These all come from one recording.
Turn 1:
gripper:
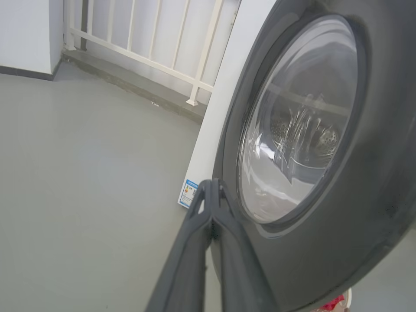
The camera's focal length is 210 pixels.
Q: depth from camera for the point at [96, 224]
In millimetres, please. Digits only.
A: 573
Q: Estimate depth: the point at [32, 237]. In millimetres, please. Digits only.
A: 488
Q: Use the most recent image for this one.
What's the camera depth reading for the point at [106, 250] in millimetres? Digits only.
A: 531
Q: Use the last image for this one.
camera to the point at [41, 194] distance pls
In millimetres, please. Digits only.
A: 583
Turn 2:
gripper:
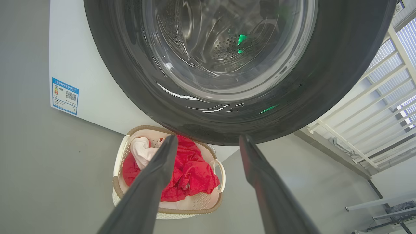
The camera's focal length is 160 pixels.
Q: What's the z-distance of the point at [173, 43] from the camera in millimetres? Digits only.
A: 382
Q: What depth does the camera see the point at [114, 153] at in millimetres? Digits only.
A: 485
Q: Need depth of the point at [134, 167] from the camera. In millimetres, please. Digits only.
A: 461
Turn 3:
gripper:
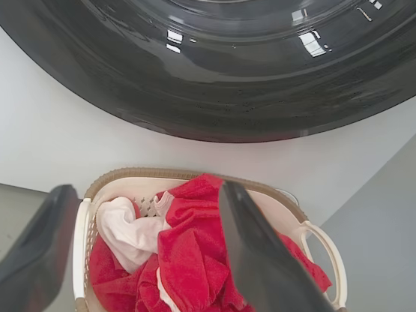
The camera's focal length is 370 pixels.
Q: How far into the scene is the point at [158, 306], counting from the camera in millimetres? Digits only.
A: 393
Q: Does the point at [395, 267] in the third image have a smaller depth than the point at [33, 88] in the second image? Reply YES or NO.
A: NO
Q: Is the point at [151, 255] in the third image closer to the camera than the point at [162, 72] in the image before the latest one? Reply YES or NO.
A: NO
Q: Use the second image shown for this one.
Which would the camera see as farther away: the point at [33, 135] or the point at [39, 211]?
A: point at [33, 135]
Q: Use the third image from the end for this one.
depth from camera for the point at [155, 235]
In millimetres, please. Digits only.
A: 614
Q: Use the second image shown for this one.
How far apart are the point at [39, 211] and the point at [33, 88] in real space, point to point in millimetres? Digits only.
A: 350
